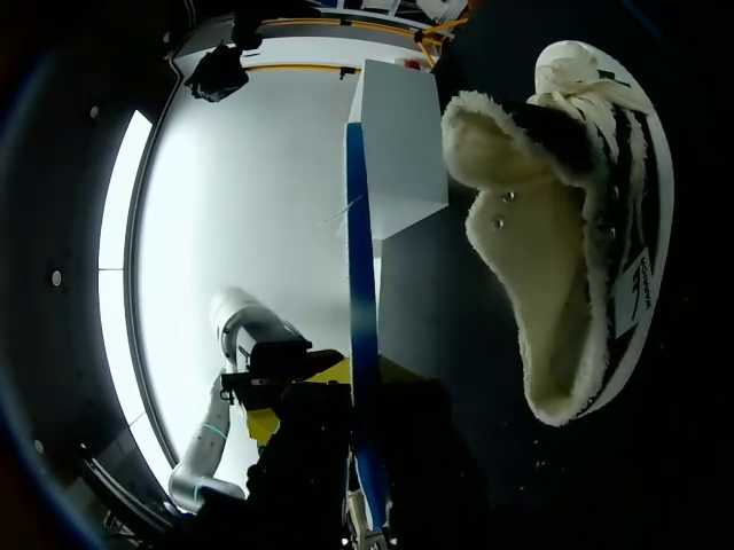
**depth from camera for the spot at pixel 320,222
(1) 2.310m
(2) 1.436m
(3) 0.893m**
2

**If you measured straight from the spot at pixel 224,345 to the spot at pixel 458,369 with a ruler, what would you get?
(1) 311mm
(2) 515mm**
1

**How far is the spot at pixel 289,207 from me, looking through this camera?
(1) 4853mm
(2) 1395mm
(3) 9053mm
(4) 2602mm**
2

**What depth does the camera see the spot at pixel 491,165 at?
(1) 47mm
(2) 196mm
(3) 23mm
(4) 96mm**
4

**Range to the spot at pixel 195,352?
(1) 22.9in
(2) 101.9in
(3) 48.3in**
3

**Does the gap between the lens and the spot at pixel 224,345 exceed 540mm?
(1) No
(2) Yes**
1

